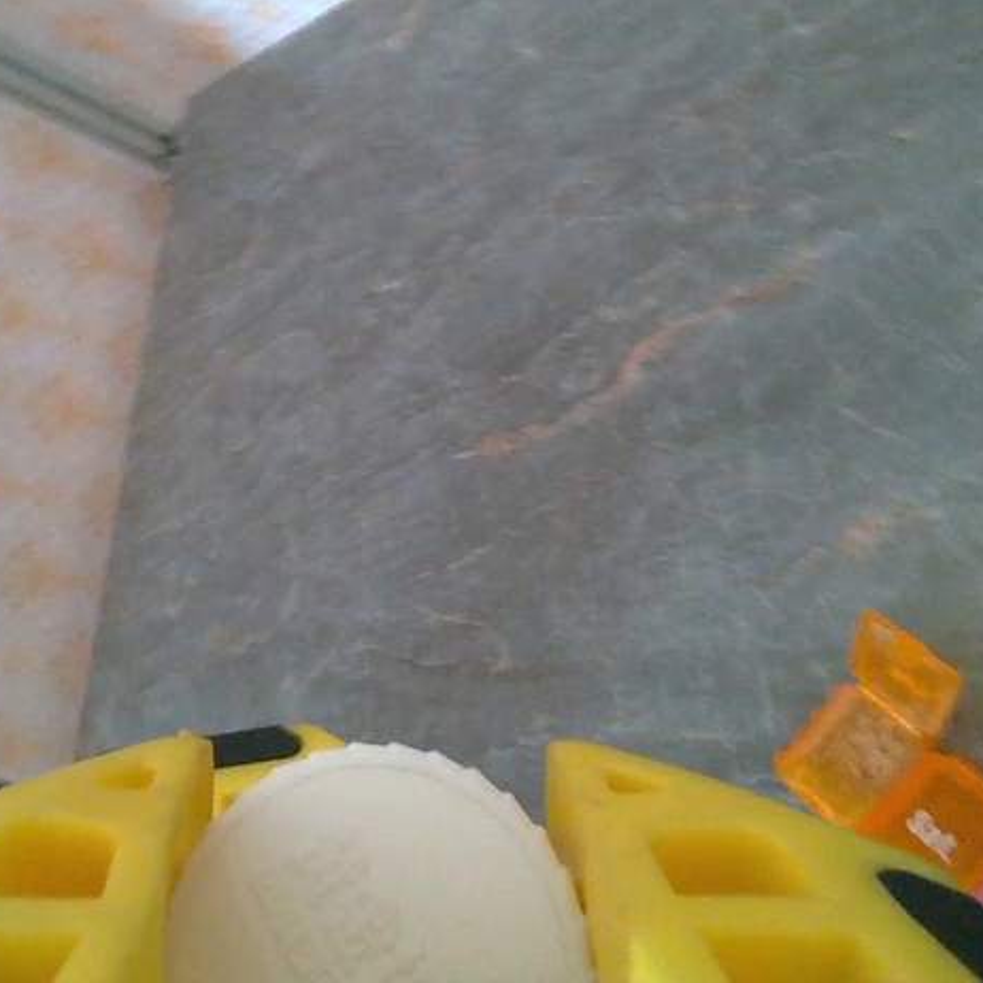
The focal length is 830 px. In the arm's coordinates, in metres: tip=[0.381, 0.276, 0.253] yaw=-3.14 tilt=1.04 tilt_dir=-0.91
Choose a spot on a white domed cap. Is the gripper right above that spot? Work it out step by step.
White domed cap: pixel (371, 864)
Where the gripper would land: (390, 778)
Error right in the image ≈ 0.010 m, ignoring height (the point only appears left of the landing spot because of the viewpoint)
Error up in the image ≈ -0.007 m
Image right, in the arm's axes = (cos(yaw), sin(yaw)) = (cos(-3.14), sin(-3.14)) = (-1.000, -0.002)
Image up, in the arm's axes = (-sin(yaw), cos(yaw)) = (0.002, -1.000)
Move = error right × image right + error up × image up = 0.010 × (-1.000, -0.002) + (-0.007) × (0.002, -1.000) = (-0.010, 0.007) m
Target = tip + move = (0.381, 0.276) + (-0.010, 0.007) = (0.371, 0.283) m
Length of the move = √((-0.010)² + 0.007²) = 0.012 m
Lined up (within 0.02 m)? 0.012 < 0.02, so yes
